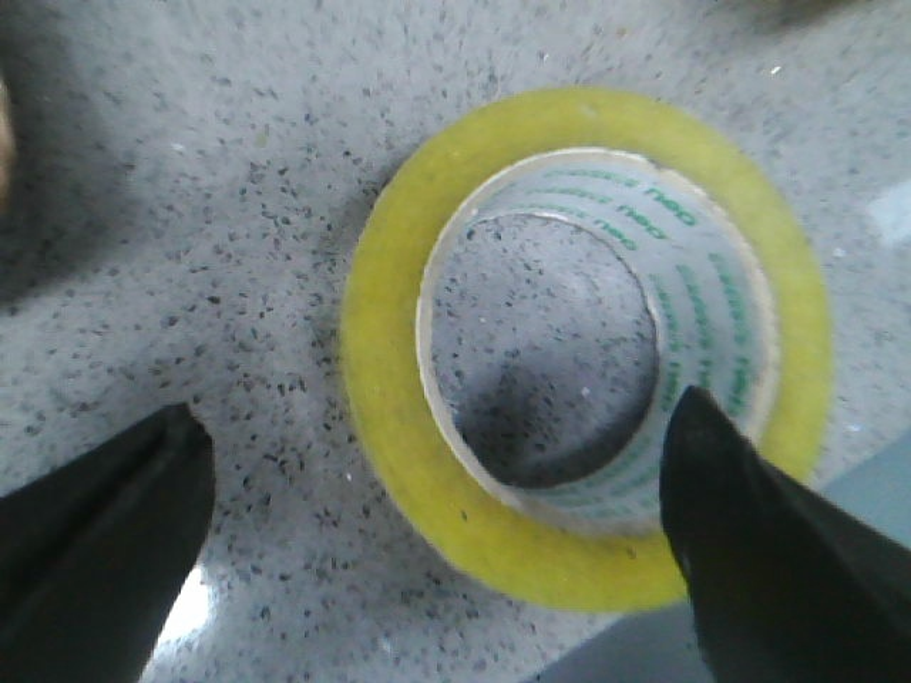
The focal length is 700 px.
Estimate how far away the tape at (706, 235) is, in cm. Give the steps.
Real span ~ 11.3 cm
Edge pixels: (403, 512), (759, 172)
Span in the image = sqrt((759 - 403)**2 + (512 - 172)**2) = 492 px
Depth = focal length * real span / span in the image = 700 * 11.3 / 492 = 16.1 cm
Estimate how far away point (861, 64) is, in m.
0.236
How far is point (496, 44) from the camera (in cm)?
20.9
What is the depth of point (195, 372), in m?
0.178
